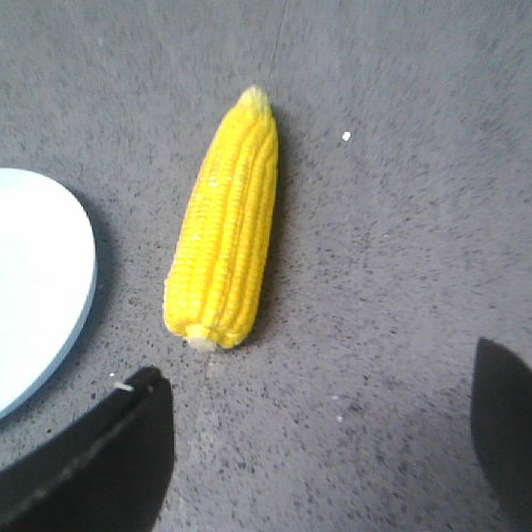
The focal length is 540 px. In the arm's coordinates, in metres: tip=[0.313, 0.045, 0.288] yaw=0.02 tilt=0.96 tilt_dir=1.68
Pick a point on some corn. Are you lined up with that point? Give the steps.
Corn: pixel (213, 283)
Where the gripper would land if it went straight down: (380, 526)
Offset right in the picture ≈ -0.072 m
Offset up in the picture ≈ 0.106 m
Picture right, in the arm's axes = (cos(yaw), sin(yaw)) = (cos(0.02), sin(0.02)) = (1.000, 0.020)
Picture up, in the arm's axes = (-sin(yaw), cos(yaw)) = (-0.020, 1.000)
Move = offset right × picture right + offset up × picture up = -0.072 × (1.000, 0.020) + 0.106 × (-0.020, 1.000) = (-0.074, 0.105) m
Goal = tip + move = (0.313, 0.045) + (-0.074, 0.105) = (0.239, 0.150) m
Distance to move = √((-0.074)² + 0.105²) = 0.128 m
Lined up (within 0.02 m)? 0.128 ≥ 0.02, so no
